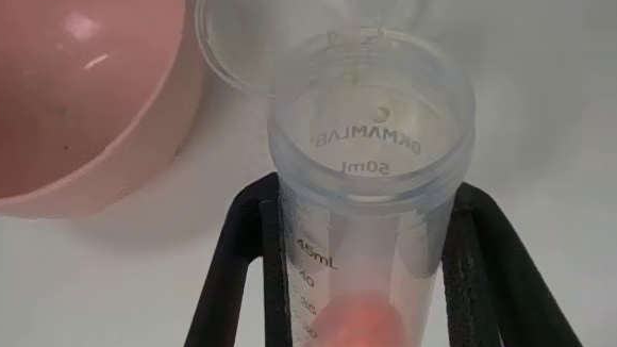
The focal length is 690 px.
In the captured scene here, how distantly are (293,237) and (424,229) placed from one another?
0.073ft

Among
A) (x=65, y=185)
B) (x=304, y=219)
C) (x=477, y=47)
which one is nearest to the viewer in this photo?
(x=304, y=219)

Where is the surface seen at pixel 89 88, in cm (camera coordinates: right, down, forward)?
(-11.9, -4.5, 37.5)

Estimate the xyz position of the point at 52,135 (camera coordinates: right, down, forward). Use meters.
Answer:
(-0.137, -0.020, 0.367)

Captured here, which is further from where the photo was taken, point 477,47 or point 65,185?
point 477,47

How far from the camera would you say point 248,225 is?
0.12m

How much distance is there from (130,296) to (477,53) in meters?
0.20

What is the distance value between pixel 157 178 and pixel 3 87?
9.5 cm

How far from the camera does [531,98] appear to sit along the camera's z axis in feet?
1.03

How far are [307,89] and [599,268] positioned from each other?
0.21 m

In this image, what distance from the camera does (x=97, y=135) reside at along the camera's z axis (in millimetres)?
366

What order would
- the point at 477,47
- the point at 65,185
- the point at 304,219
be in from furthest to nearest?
the point at 477,47 → the point at 65,185 → the point at 304,219

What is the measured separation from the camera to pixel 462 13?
1.116 ft

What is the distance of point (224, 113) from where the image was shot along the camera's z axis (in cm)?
35.9

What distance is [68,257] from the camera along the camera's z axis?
0.35 meters

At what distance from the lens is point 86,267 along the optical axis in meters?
0.35

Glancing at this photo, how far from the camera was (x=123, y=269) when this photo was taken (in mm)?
339

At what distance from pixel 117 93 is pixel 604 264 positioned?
0.25 metres

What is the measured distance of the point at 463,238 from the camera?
0.11m

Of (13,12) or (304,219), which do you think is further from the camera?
(13,12)

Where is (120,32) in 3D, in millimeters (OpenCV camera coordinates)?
(-100, -74, 370)

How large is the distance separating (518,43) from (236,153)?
0.14 metres
